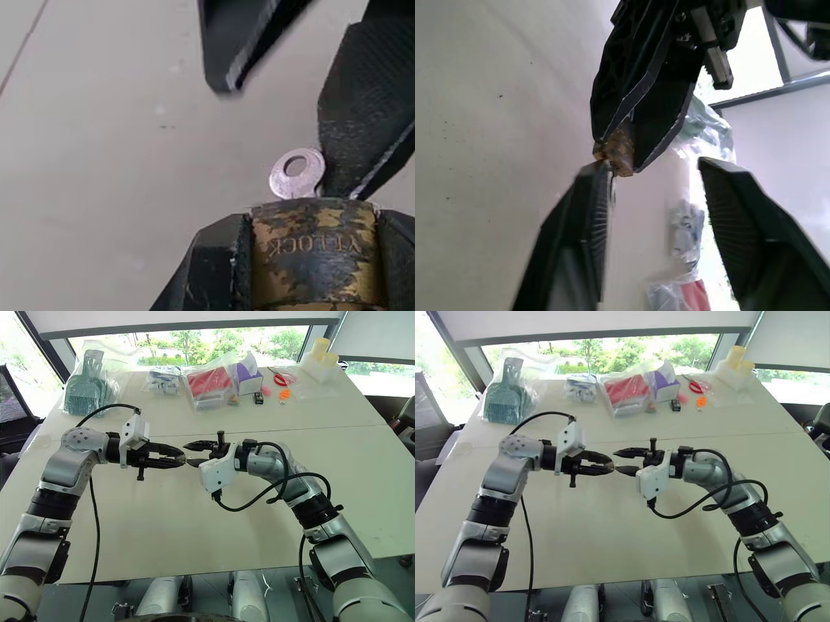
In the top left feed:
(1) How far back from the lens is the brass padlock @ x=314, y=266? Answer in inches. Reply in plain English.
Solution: 3.4 inches, roughly.
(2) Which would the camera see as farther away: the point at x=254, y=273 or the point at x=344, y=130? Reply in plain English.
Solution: The point at x=344, y=130 is the more distant one.
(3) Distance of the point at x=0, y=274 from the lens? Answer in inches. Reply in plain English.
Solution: I'd estimate 9.1 inches.
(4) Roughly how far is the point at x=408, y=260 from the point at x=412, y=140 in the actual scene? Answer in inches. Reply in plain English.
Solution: Estimated: 1.7 inches.
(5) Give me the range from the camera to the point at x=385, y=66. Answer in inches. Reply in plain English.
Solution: 5.0 inches from the camera.
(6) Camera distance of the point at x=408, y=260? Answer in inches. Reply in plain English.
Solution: Somewhere near 3.0 inches.
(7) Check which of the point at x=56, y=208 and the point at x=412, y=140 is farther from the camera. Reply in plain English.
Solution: The farther one is the point at x=56, y=208.
